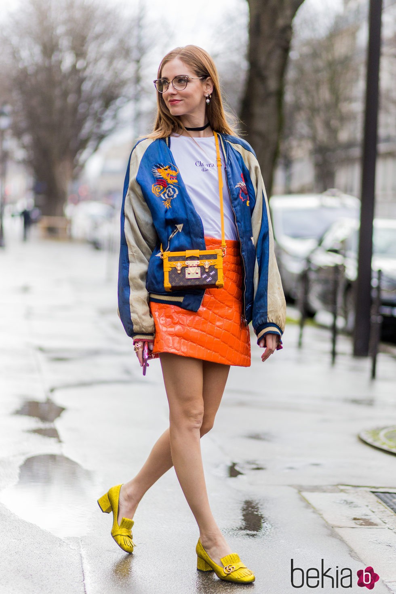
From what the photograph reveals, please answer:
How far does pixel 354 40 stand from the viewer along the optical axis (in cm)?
3953

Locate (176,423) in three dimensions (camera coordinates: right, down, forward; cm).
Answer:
(-8, 49, 318)

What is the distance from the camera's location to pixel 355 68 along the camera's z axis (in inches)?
1608

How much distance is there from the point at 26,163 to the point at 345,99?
20833 mm

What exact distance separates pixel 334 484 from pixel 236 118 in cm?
212

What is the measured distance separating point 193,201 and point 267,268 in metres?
0.39

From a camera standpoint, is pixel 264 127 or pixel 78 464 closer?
pixel 78 464

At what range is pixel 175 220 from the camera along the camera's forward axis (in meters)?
3.12

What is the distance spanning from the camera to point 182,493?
4.26 meters

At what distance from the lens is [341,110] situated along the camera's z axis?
41906 millimetres

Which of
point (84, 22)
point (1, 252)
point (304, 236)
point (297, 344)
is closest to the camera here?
point (297, 344)

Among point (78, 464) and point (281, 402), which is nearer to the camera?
point (78, 464)

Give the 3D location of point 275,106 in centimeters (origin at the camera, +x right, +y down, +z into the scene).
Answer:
(99, -242, 1055)

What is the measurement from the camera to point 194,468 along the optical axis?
318 centimetres

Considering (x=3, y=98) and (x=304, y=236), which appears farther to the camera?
(x=3, y=98)

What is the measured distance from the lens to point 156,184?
10.3 ft

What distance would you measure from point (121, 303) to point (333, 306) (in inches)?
250

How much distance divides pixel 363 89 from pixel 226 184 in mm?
43306

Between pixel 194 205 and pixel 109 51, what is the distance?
3640 centimetres

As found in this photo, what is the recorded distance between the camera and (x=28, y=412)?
566 cm

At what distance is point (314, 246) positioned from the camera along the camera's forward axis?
45.6 feet

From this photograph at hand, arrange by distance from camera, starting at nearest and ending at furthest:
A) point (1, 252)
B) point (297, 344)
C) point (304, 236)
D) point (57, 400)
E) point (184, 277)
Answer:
point (184, 277)
point (57, 400)
point (297, 344)
point (304, 236)
point (1, 252)

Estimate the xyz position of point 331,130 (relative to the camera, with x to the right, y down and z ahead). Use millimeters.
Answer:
(6842, -8493, 42250)
